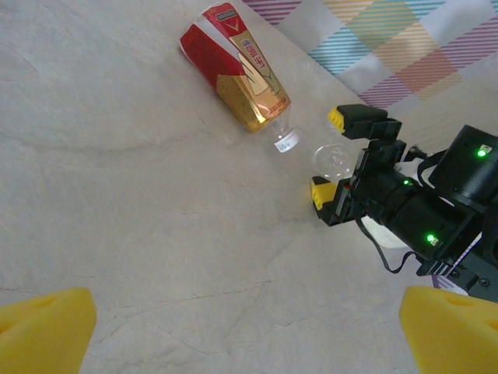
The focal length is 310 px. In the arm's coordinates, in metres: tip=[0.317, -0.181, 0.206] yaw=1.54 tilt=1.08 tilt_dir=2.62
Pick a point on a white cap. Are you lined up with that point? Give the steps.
White cap: pixel (286, 142)
Going straight down, the gripper lands at: (75, 319)
Gap right in the image ≈ 0.185 m
Gap up in the image ≈ 0.206 m
Image right, in the arm's axes = (cos(yaw), sin(yaw)) = (cos(1.54), sin(1.54)) = (0.031, 1.000)
Image up, in the arm's axes = (-sin(yaw), cos(yaw)) = (-1.000, 0.031)
Move = gap right × image right + gap up × image up = 0.185 × (0.031, 1.000) + 0.206 × (-1.000, 0.031) = (-0.200, 0.191) m
Target = tip + move = (0.317, -0.181) + (-0.200, 0.191) = (0.117, 0.010) m
Length of the move = √((-0.200)² + 0.191²) = 0.277 m
Lined up (within 0.02 m)? 0.277 ≥ 0.02, so no
